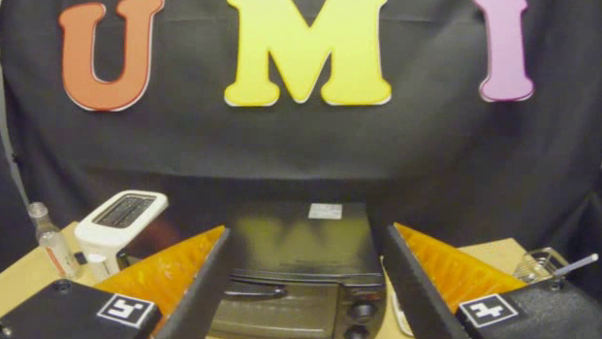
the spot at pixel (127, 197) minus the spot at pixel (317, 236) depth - 14.1 cm.
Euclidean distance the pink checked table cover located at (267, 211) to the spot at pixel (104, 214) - Not in view.
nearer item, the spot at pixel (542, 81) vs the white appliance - The white appliance.
